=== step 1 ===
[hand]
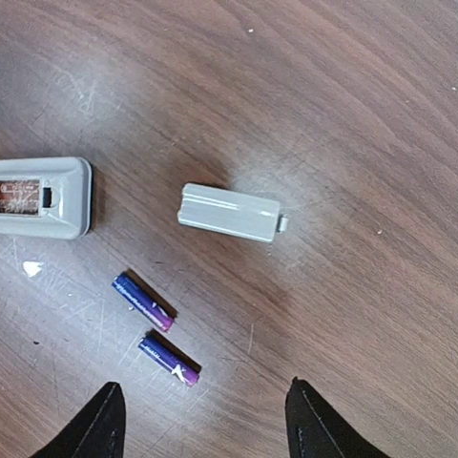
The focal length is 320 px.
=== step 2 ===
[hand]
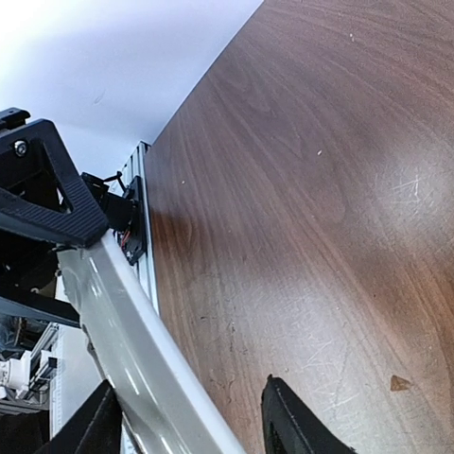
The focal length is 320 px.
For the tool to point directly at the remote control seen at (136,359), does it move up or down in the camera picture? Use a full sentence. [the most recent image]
To point straight at the remote control seen at (136,359), the robot's hand shifts in its camera picture up.
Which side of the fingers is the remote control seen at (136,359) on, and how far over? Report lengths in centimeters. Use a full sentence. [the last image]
The TCP must translate sideways to align with the remote control seen at (136,359), by 1.5 centimeters left.
